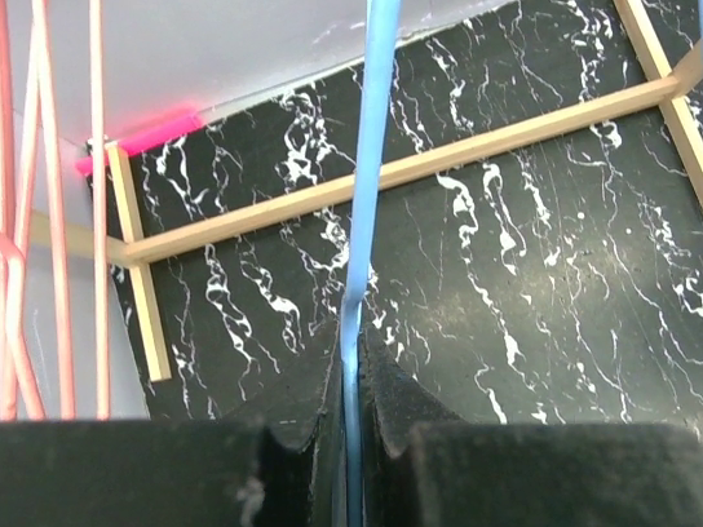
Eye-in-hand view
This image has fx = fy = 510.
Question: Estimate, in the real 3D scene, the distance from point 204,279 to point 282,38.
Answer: 27.4 centimeters

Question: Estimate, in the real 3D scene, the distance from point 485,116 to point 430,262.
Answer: 17.2 centimeters

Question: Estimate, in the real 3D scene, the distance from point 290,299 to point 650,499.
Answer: 52.4 centimeters

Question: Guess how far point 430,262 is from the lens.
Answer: 53.2 centimeters

